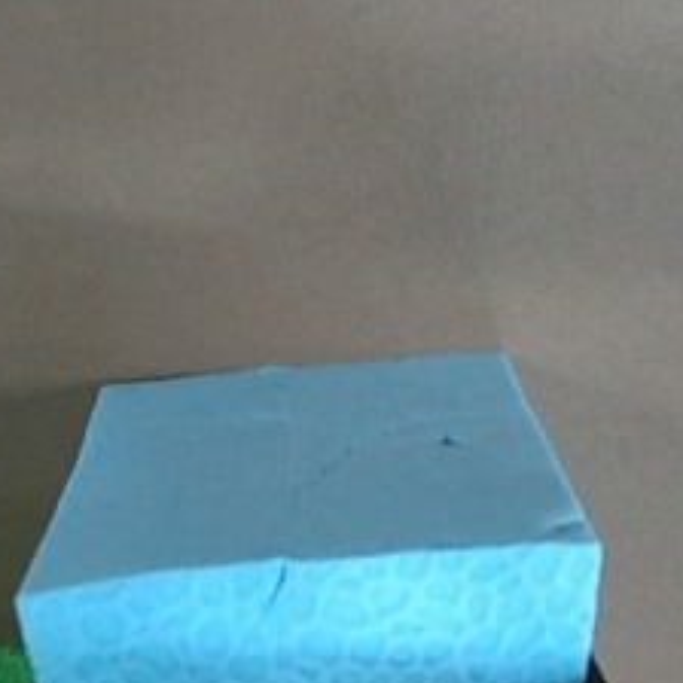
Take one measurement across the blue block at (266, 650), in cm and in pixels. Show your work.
Physical size ≈ 5.7 cm
Edges: (28, 650), (590, 650)
Size in pixels = 590 - 28 = 562 px
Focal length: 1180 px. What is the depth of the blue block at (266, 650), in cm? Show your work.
Distance = focal length × physical size / size in pixels = 1180 × 5.7 / 562 = 12.0 cm
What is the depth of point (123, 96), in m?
0.16
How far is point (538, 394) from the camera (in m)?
0.18
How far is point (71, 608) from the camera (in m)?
0.12
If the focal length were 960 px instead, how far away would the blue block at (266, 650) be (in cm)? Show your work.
Distance = focal length × physical size / size in pixels = 960 × 5.7 / 562 = 9.7 cm
